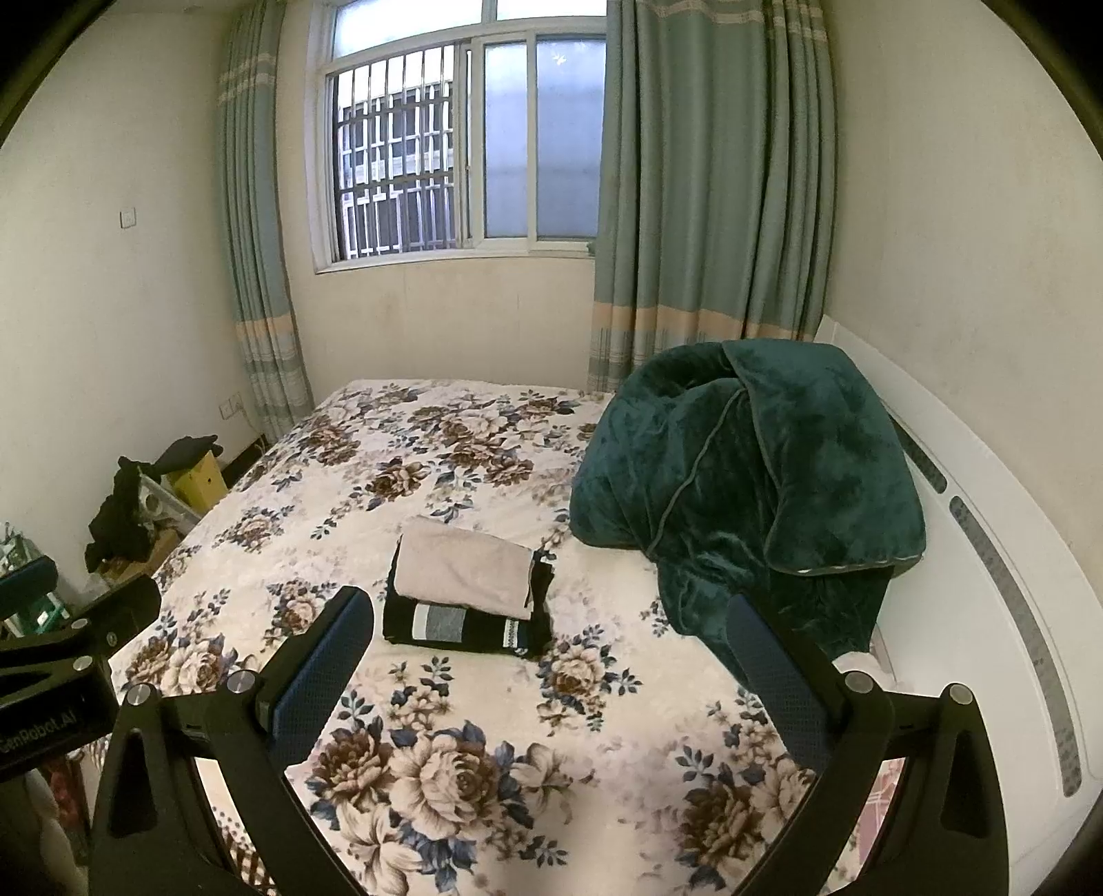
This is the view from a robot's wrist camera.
Q1. Who is nearer to the camera, the dark cloth near 752,464 or the floral blanket near 614,764? Reply in plain English.
A1. The floral blanket is closer.

Q2. From the image, estimate how long the pale grey garment near 446,564 really is. Roughly is fine. Reply in plain English.
A2. Somewhere around 24 centimeters.

